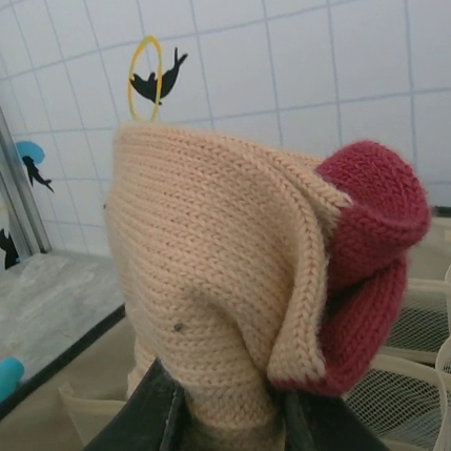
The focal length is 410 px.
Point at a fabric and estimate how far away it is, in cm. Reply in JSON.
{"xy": [226, 225], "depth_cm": 6.5}
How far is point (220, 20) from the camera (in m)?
0.42
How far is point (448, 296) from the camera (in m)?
0.27
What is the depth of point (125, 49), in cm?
49.3
